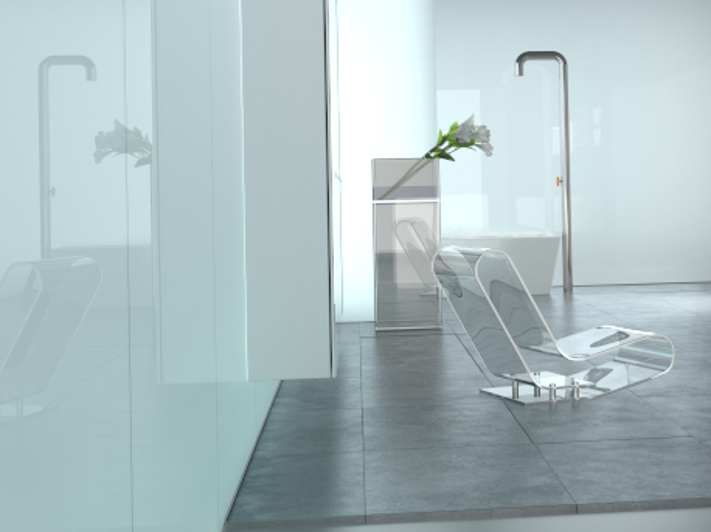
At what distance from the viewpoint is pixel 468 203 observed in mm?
16616

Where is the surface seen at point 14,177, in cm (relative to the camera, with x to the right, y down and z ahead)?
(-50, -13, 212)

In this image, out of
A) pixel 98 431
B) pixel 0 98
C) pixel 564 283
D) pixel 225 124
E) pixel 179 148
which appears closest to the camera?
pixel 0 98

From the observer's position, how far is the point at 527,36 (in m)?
16.5

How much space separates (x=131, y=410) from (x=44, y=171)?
0.97 metres

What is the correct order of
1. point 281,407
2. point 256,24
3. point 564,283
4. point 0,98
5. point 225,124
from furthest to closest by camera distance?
point 564,283
point 281,407
point 256,24
point 225,124
point 0,98

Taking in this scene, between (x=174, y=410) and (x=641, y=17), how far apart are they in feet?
44.9

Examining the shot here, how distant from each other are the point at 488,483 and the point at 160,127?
101 inches

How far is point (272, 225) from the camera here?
6318mm

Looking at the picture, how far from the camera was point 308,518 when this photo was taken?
5208 millimetres

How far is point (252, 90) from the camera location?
6.29 metres

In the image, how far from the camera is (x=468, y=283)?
301 inches

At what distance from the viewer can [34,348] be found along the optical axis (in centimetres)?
224

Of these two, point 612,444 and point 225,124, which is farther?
point 612,444

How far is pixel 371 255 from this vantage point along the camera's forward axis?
12811mm

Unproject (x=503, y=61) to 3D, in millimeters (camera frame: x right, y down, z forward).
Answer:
(1789, -2485, 16531)

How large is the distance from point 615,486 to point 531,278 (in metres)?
10.1

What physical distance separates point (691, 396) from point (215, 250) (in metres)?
3.69

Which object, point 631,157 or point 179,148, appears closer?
point 179,148

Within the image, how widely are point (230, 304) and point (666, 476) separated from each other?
1904 millimetres

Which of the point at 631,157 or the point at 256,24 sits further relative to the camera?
the point at 631,157

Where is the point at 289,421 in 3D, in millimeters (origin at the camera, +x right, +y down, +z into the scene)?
(-337, 812, 7428)

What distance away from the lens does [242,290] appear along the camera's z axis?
20.3 feet
